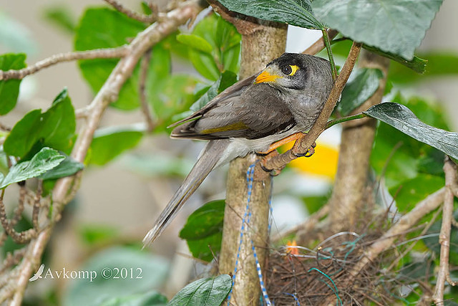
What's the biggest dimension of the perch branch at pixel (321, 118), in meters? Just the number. 0.115
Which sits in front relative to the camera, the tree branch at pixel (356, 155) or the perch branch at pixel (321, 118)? perch branch
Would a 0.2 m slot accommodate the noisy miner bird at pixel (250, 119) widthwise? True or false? true
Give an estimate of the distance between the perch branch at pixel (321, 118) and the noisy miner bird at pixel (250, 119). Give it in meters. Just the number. 0.111
